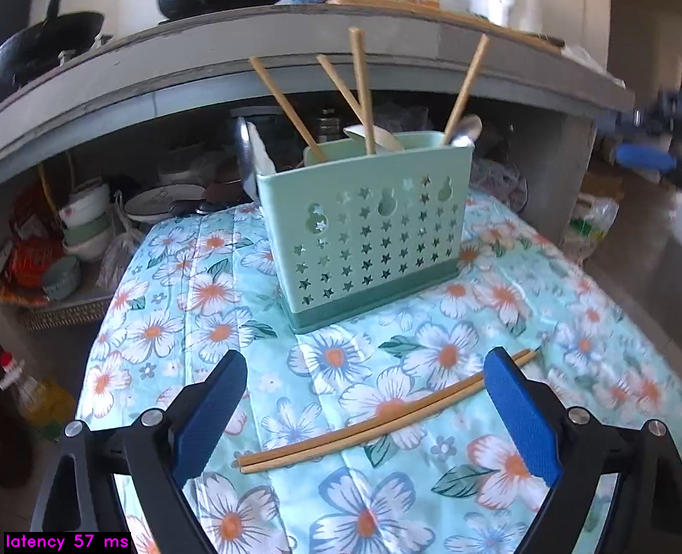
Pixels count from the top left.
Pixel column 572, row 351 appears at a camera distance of 22.7 centimetres.
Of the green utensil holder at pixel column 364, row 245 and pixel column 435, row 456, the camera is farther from the green utensil holder at pixel column 364, row 245.
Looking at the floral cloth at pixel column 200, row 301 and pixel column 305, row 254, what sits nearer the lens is pixel column 305, row 254.
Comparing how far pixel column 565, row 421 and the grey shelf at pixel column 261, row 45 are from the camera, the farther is the grey shelf at pixel column 261, row 45.
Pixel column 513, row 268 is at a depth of 31.8 centimetres.
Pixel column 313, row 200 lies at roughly 21.3 centimetres from the camera.
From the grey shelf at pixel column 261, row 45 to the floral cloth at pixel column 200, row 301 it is 28.7 centimetres.
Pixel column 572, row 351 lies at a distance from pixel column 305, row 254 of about 25.3 centimetres.
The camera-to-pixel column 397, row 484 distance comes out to 16.0 centimetres.
